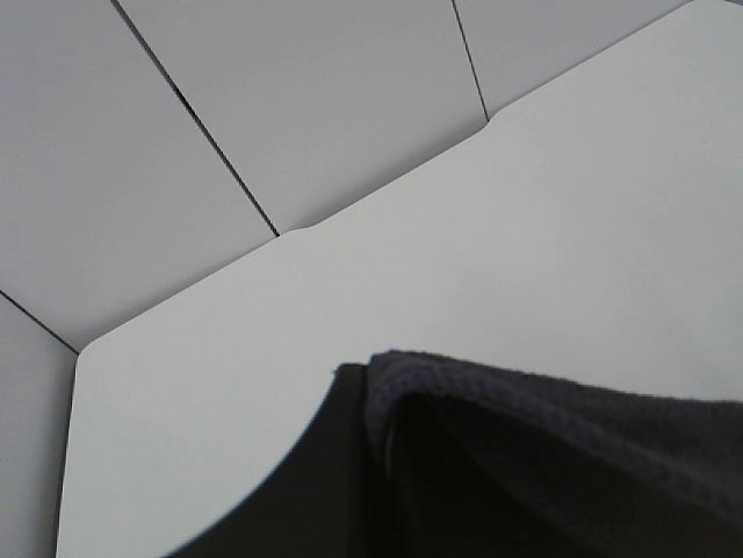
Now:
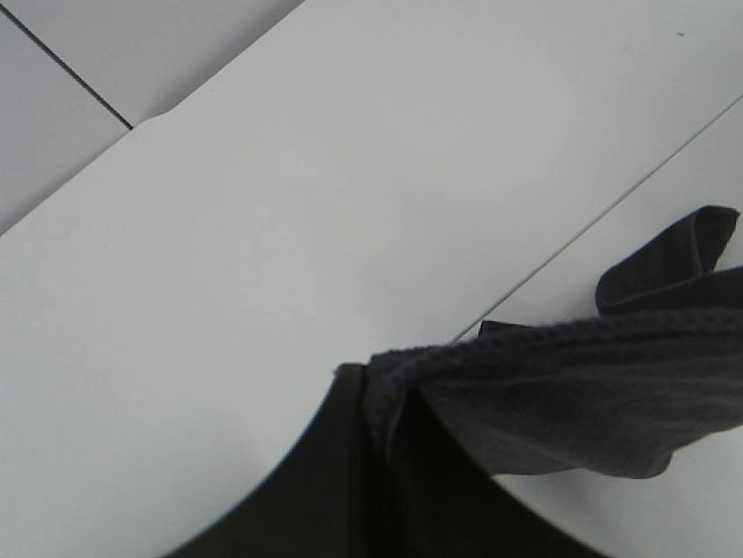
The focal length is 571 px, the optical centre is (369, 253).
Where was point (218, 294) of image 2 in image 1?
hidden
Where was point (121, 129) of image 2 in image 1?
[268, 235]
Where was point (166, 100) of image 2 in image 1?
[313, 215]
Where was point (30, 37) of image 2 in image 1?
[216, 150]
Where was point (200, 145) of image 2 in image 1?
[335, 260]
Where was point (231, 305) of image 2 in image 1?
hidden
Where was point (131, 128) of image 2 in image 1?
[278, 235]
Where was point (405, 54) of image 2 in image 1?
[546, 207]
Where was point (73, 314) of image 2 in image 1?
[190, 399]
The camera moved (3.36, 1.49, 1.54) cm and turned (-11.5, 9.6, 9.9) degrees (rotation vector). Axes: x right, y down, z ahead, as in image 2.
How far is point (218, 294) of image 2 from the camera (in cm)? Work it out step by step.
Match in image 1: hidden, so can't triangulate
Estimated depth ≈ 67.1 cm
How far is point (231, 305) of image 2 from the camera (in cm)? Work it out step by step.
Match in image 1: hidden, so can't triangulate
Estimated depth ≈ 65.8 cm
